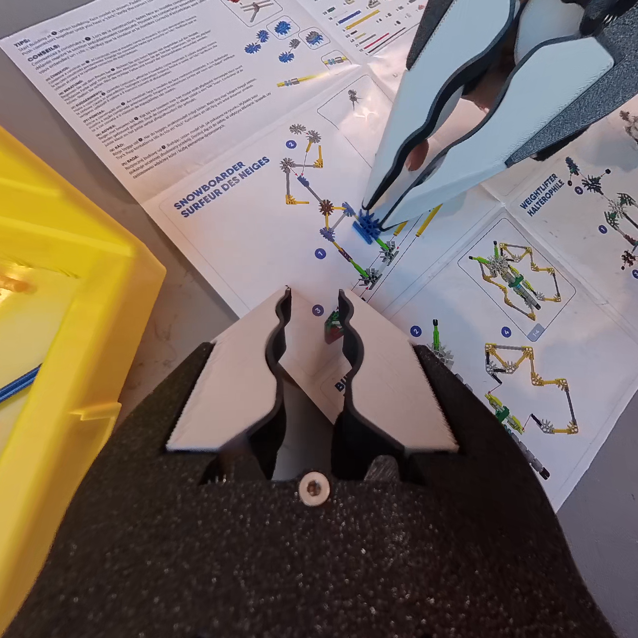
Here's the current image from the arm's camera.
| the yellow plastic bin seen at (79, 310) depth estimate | 3.8 inches |
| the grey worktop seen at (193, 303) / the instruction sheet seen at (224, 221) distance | 2.1 inches |
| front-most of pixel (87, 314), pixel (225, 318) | pixel (87, 314) |
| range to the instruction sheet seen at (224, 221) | 6.4 inches |
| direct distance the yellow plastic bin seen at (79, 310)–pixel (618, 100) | 8.3 inches |
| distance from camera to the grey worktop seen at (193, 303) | 5.9 inches |
